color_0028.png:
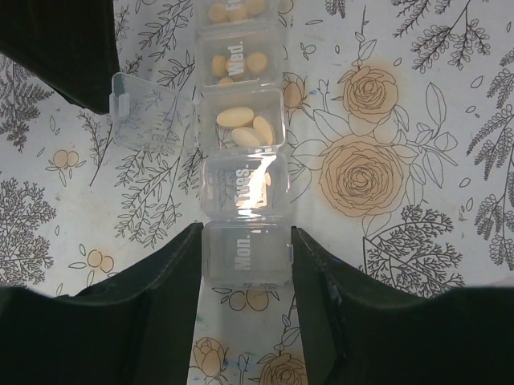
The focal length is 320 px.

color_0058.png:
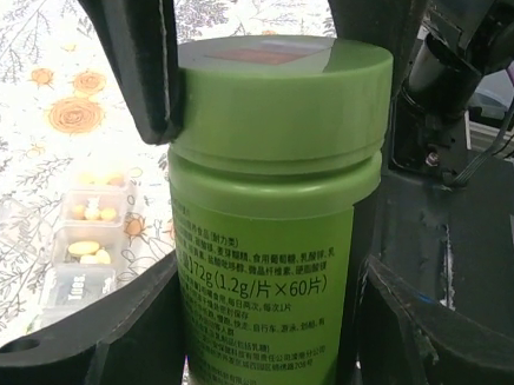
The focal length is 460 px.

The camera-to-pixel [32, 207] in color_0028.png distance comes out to 179 mm.
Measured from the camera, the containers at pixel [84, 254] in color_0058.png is 302 mm away.
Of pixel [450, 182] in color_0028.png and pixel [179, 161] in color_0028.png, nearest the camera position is pixel [450, 182] in color_0028.png.
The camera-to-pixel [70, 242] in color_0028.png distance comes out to 174 mm.
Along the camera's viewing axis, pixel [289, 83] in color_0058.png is 78 mm out.
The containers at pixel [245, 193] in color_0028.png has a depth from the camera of 154 mm.
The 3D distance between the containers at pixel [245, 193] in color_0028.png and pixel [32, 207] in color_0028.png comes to 126 mm.
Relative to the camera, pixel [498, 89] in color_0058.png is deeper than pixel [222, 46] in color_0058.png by 376 mm.
